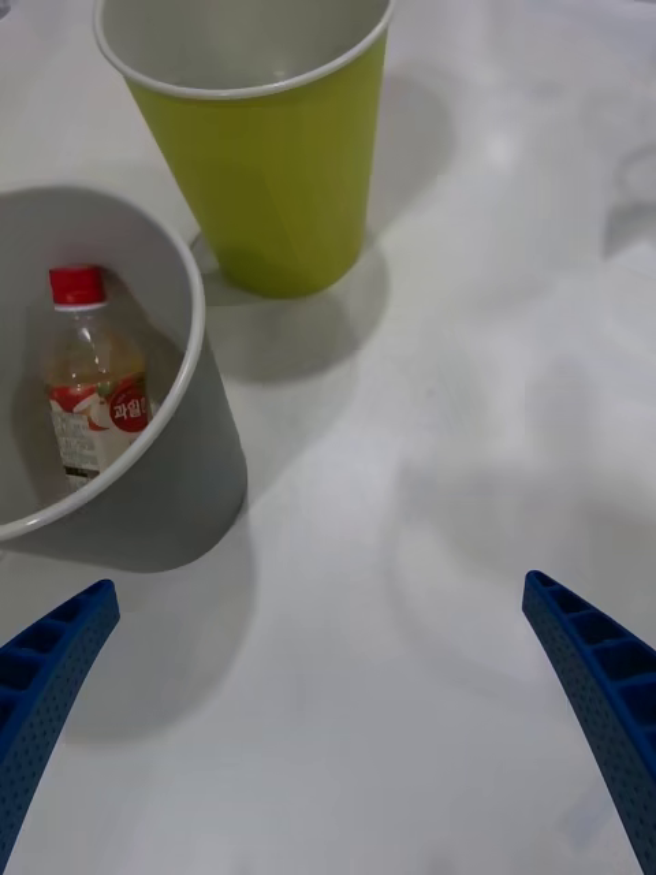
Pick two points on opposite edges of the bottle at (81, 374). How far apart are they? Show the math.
Real span ≈ 6.3 cm
Edge pixels: (45, 383), (144, 361)
Span in the image = √((144 - 45)² + (383 - 361)²) = 101 px
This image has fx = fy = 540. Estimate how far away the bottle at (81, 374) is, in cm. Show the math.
Distance = focal length · real span / span in the image = 540 · 6.3 / 101 = 33.7 cm
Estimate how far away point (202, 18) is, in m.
0.442
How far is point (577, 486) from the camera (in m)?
0.441
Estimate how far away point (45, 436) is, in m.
0.392
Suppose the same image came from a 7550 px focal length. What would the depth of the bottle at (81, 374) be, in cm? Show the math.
Distance = focal length · real span / span in the image = 7550 · 6.3 / 101 = 470.9 cm
